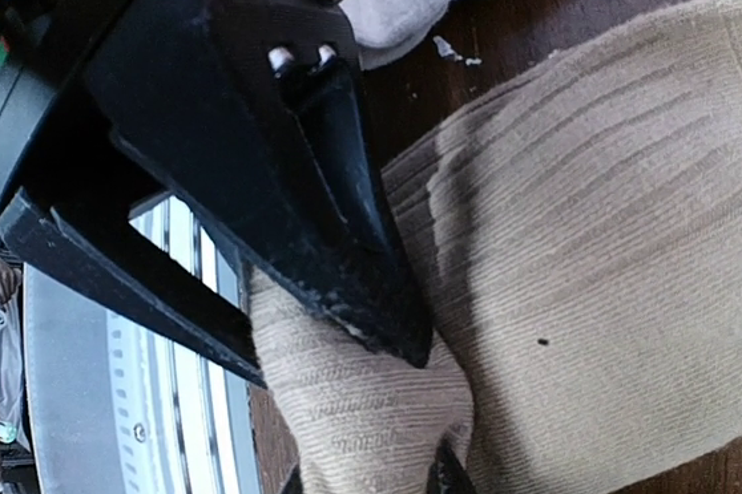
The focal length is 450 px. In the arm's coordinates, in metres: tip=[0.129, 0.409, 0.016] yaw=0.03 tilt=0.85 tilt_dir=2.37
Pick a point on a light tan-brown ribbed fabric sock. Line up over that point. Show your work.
Light tan-brown ribbed fabric sock: at (595, 218)
Going straight down, the gripper lands at: (400, 451)
Gap right in the image ≈ 0.047 m
Gap up in the image ≈ 0.051 m
Image right, in the arm's axes = (cos(yaw), sin(yaw)) = (cos(0.03), sin(0.03)) = (1.000, 0.030)
Image up, in the arm's axes = (-sin(yaw), cos(yaw)) = (-0.030, 1.000)
Move = gap right · image right + gap up · image up = 0.047 · (1.000, 0.030) + 0.051 · (-0.030, 1.000) = (0.045, 0.052) m
Target = tip + move = (0.129, 0.409) + (0.045, 0.052) = (0.174, 0.461) m
Length of the move = √(0.045² + 0.052²) = 0.069 m
Lined up to begin with (within 0.02 m)? 0.069 ≥ 0.02, so no
